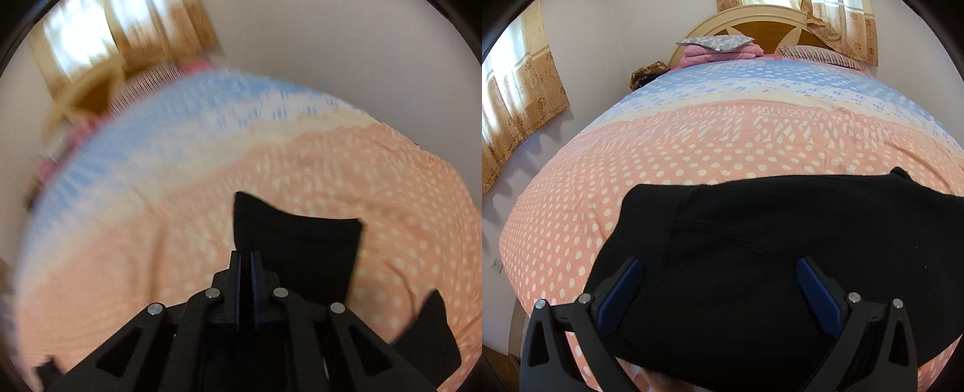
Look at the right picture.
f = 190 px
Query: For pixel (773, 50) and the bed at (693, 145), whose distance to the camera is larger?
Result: Pixel (773, 50) is further away.
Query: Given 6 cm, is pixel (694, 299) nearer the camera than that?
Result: No.
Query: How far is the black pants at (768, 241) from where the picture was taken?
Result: I'd say 0.111 m.
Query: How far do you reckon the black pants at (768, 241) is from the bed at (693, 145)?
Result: 0.161 m
